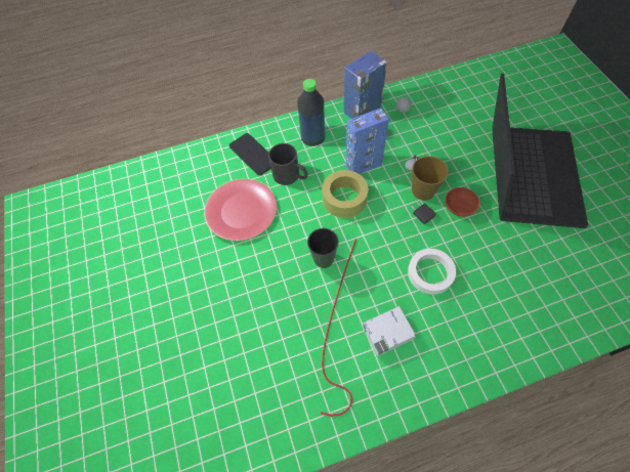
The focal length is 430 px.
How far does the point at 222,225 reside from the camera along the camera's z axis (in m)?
1.085

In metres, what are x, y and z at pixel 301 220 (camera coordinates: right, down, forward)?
(-0.034, -0.039, 1.093)

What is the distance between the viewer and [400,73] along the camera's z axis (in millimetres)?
2429

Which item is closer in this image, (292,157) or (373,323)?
(373,323)

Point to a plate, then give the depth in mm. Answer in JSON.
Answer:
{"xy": [240, 209], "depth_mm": 1112}

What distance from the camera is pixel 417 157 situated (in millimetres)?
1150

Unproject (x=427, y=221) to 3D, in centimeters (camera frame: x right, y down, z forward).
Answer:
(28.0, -3.6, 107.0)

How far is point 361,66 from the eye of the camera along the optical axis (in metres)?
1.116

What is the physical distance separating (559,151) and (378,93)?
510 millimetres

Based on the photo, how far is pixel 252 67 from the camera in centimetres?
250.1

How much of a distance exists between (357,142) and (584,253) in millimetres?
600

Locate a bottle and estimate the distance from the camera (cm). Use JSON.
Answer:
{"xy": [311, 115], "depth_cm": 109.9}

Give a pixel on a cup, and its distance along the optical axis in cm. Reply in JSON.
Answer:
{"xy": [323, 246], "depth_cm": 103.2}

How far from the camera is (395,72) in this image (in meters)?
2.435

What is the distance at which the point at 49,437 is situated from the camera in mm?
874

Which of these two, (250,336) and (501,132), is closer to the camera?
(250,336)

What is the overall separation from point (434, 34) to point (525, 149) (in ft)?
5.679

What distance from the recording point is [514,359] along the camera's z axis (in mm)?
911

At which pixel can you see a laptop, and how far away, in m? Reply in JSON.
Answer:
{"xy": [537, 173], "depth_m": 1.117}

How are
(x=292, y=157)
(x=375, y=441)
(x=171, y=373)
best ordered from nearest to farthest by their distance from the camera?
(x=375, y=441) → (x=171, y=373) → (x=292, y=157)

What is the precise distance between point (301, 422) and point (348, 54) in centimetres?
220.2
